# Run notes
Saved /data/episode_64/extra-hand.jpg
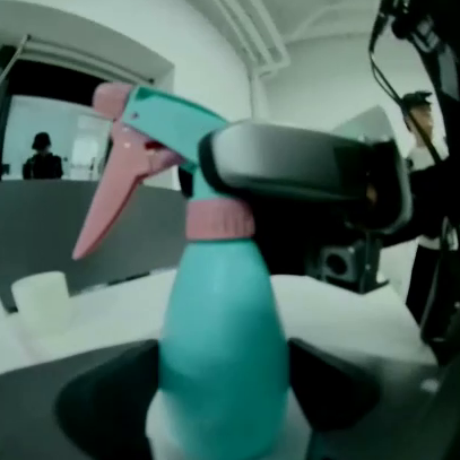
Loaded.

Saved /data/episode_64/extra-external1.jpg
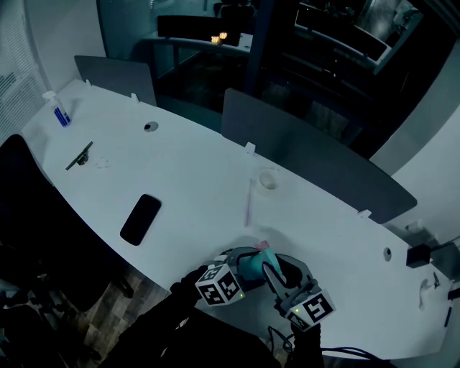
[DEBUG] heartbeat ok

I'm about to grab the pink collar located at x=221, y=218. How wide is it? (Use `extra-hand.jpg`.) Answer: 21 mm
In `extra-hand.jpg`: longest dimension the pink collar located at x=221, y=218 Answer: 36 mm
